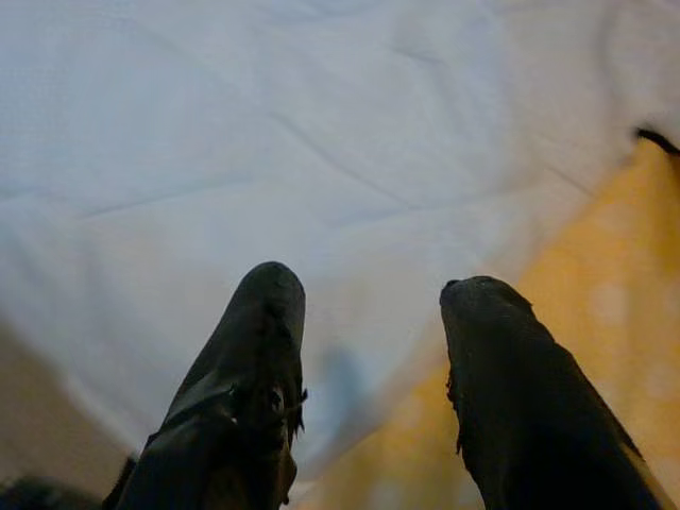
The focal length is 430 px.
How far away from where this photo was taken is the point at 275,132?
183mm

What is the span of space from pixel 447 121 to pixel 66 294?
0.18m

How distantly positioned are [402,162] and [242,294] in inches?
4.10

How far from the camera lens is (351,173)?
17.1cm

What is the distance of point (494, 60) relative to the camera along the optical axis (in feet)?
0.61

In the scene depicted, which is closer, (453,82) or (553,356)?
(553,356)

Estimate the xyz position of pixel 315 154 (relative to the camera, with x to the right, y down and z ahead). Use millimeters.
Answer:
(-10, -41, 176)

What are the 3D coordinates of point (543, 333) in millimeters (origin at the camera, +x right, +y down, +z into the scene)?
(34, 13, 72)

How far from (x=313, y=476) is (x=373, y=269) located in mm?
74

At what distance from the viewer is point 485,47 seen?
0.623 ft

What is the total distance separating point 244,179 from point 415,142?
71 mm

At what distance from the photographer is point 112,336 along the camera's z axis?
0.18 meters

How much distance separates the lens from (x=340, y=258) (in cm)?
15.9

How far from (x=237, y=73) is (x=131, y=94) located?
2.02 inches

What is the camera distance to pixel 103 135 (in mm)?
195

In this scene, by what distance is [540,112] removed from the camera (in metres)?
0.17

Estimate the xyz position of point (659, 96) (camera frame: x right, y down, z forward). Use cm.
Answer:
(12.7, -6.3, 17.0)

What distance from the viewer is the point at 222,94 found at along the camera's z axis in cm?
19.5

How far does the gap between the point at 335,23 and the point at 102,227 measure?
0.14 meters

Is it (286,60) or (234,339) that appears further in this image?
(286,60)

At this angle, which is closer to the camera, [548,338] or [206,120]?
[548,338]
